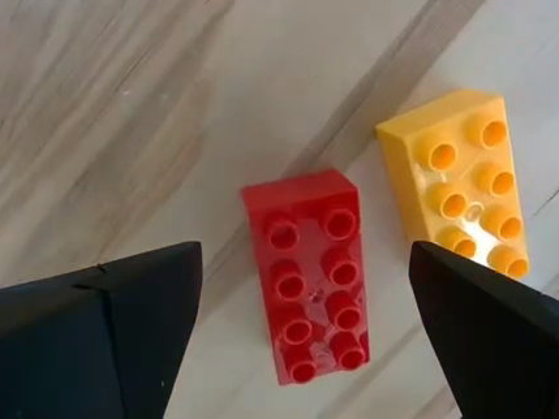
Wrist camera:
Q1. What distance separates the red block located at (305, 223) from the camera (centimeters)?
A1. The camera is 12.9 centimeters from the red block located at (305, 223).

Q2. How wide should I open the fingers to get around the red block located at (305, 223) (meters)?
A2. Somewhere near 0.032 meters.

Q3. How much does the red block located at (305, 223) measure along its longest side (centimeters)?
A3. Roughly 6.9 centimeters at its longest.

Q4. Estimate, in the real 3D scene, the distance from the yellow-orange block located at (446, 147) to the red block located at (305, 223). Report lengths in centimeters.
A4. It's about 5.0 centimeters.

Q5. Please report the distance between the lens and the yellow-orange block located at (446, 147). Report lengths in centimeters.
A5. 13.1 centimeters.

